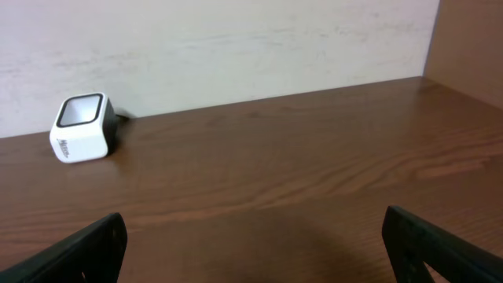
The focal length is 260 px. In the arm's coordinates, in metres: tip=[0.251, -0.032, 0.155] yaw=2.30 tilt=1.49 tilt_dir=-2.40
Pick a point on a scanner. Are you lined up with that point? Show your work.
Scanner: at (81, 128)
Spot straight below the gripper: below the picture
Offset right in the picture ≈ -0.303 m
Offset up in the picture ≈ 0.319 m
Picture right, in the arm's axes = (cos(yaw), sin(yaw)) = (cos(2.30), sin(2.30)) = (-0.666, 0.746)
Picture up, in the arm's axes = (-sin(yaw), cos(yaw)) = (-0.746, -0.666)
Move = offset right × picture right + offset up × picture up = -0.303 × (-0.666, 0.746) + 0.319 × (-0.746, -0.666) = (-0.036, -0.438) m
Target = tip + move = (0.251, -0.032) + (-0.036, -0.438) = (0.215, -0.470) m
Distance to move = √((-0.036)² + (-0.438)²) = 0.439 m
Lined up (within 0.02 m)? 0.439 ≥ 0.02, so no
